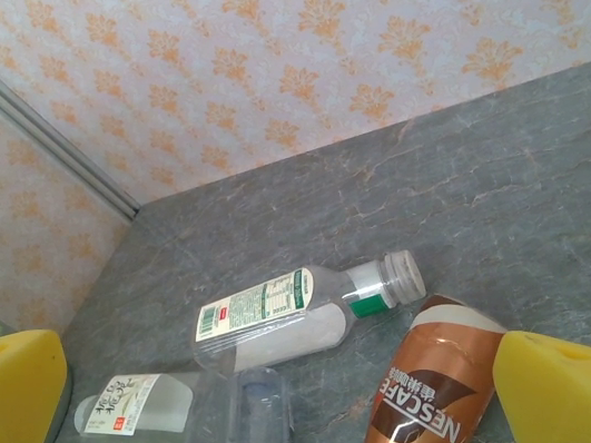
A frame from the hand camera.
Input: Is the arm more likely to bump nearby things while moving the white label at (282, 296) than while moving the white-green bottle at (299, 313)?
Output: no
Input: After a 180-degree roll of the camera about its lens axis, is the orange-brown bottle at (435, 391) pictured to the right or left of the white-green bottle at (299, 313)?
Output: left
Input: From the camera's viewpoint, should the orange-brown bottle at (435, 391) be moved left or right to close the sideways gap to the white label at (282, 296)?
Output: left
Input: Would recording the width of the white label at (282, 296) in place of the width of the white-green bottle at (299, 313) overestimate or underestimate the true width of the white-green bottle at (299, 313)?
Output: underestimate
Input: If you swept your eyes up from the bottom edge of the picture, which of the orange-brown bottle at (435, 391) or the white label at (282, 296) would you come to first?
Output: the orange-brown bottle
